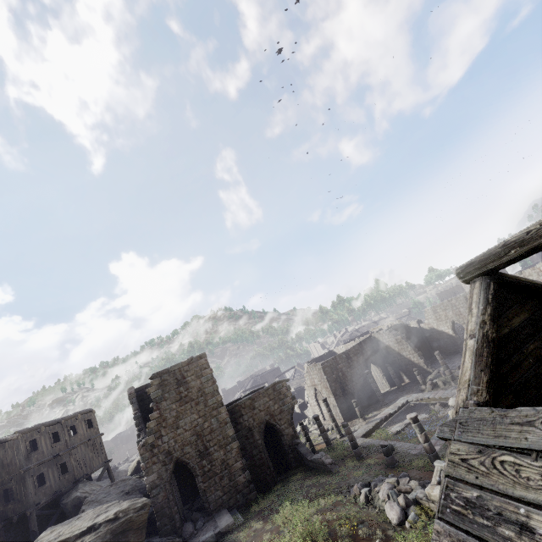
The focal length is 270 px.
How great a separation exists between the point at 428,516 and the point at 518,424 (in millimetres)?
12828

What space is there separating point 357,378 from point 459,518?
112 feet

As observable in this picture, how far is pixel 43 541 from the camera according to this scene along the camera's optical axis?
14859mm

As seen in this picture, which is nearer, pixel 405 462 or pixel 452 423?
pixel 452 423

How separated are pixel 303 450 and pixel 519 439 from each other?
2186 centimetres

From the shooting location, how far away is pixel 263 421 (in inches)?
856

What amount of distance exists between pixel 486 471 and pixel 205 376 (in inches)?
784

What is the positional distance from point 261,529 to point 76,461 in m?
21.8

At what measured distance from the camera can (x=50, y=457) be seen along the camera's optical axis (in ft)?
76.6

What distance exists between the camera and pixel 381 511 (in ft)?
41.0

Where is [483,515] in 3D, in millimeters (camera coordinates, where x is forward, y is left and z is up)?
(2840, -2223, -2560)

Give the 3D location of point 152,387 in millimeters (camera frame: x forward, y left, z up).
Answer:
(19156, 8351, -8231)

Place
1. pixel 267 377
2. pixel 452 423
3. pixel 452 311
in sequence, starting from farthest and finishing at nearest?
pixel 267 377 → pixel 452 311 → pixel 452 423

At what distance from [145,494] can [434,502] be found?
19.2m

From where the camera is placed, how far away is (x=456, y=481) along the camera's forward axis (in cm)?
327

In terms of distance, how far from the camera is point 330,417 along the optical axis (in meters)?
27.6

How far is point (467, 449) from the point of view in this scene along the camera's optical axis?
3.39 m

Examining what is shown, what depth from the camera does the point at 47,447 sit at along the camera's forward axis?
77.8ft

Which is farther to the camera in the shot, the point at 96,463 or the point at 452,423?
the point at 96,463

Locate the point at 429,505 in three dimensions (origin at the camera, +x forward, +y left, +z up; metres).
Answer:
(11.88, -6.96, -10.27)

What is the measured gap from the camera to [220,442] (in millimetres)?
19172

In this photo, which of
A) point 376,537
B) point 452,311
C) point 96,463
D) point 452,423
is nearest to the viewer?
point 452,423

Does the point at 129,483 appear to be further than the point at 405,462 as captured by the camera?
Yes
